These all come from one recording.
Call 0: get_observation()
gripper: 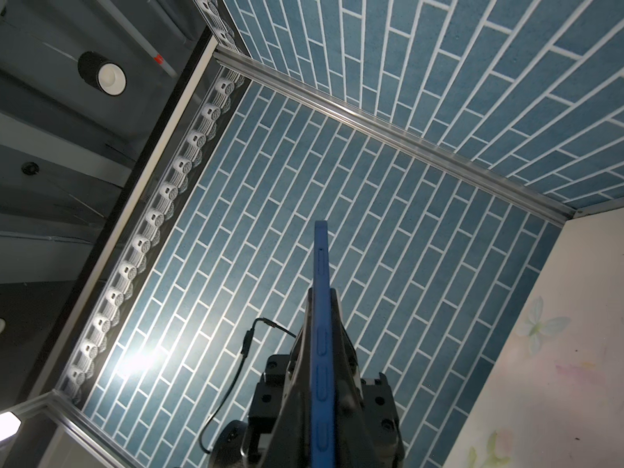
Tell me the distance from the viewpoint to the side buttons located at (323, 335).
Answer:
0.098 metres
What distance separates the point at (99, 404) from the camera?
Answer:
0.709 metres
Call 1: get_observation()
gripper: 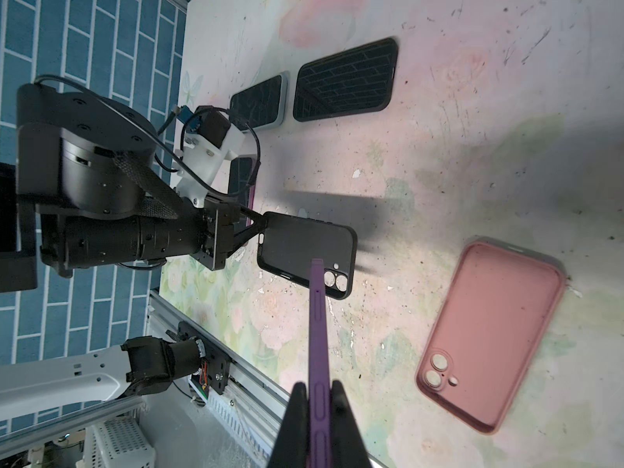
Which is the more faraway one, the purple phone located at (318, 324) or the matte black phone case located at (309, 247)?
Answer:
the matte black phone case
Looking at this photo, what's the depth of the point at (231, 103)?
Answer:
0.511 metres
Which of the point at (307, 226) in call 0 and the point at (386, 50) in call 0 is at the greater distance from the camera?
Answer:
the point at (307, 226) in call 0
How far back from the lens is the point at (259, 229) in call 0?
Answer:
0.691 metres
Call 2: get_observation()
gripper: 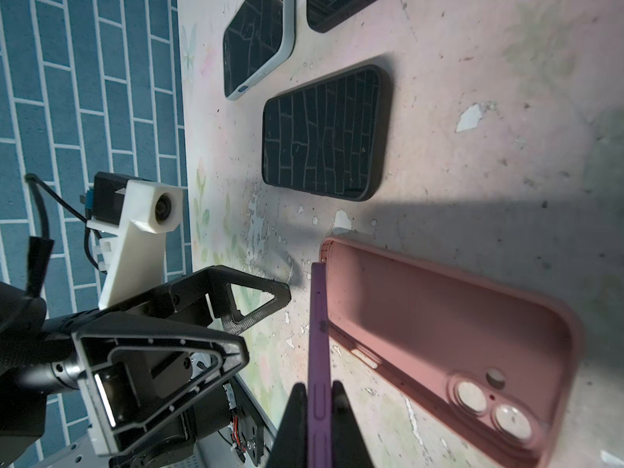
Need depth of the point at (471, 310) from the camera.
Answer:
0.128 metres
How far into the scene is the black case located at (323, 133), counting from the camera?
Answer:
0.193 metres
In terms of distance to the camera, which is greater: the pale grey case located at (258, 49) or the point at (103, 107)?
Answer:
the point at (103, 107)
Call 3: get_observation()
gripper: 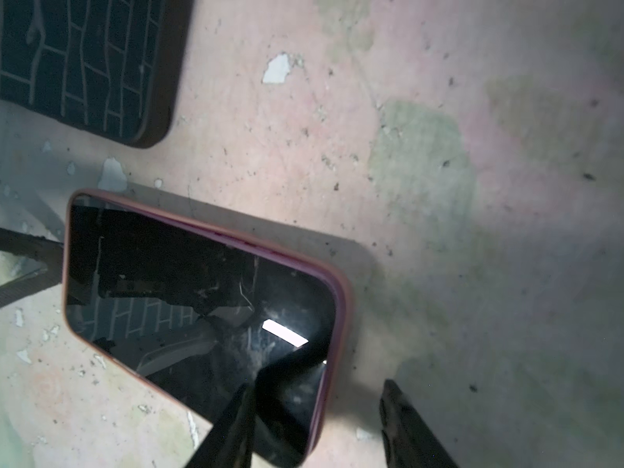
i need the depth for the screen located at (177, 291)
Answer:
0.112 metres
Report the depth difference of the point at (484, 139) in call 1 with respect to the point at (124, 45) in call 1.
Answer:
-0.396 metres
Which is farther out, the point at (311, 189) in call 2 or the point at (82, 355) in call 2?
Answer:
the point at (311, 189) in call 2
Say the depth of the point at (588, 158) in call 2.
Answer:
0.094 metres
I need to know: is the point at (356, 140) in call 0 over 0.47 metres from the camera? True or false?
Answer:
true
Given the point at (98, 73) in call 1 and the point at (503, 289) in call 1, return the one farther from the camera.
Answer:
the point at (98, 73) in call 1
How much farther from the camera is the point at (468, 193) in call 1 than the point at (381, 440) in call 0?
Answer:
0.112 metres
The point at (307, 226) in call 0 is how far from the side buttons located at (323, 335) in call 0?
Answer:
0.578 metres
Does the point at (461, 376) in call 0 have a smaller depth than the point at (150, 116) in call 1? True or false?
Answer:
true
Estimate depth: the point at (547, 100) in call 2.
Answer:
0.103 metres
